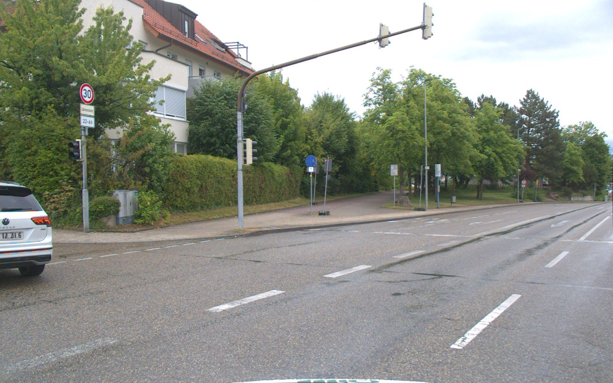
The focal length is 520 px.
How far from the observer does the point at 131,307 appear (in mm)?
6846

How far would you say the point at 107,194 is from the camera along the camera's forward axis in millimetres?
17220

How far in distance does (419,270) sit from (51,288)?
6.30 meters

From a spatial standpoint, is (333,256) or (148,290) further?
(333,256)

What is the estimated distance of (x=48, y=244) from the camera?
835 cm

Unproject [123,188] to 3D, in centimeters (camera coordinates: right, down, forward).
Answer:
(-632, 2, 1729)

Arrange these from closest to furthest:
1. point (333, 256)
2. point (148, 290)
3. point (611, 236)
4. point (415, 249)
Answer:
point (148, 290)
point (333, 256)
point (415, 249)
point (611, 236)

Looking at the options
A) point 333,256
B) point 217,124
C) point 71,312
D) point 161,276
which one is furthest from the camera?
point 217,124

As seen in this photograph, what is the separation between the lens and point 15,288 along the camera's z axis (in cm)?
817

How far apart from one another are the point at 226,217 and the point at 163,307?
1659 cm

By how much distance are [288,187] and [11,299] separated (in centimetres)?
2913

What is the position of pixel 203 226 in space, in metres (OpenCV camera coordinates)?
(-3.94, 1.33, 18.75)

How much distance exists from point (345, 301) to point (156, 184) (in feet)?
42.5

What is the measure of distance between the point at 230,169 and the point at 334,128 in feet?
57.8

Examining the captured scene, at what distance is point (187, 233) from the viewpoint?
1673cm

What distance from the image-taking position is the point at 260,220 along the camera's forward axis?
22205mm

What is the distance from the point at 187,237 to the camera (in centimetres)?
1565

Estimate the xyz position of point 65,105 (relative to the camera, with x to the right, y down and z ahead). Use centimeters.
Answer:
(-976, -315, 2045)

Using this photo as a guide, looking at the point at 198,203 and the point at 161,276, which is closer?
the point at 161,276

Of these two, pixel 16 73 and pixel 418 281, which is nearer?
pixel 418 281

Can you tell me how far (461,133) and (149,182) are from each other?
95.8ft

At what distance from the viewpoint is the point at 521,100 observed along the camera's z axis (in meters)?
74.8

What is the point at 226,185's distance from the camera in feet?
83.6
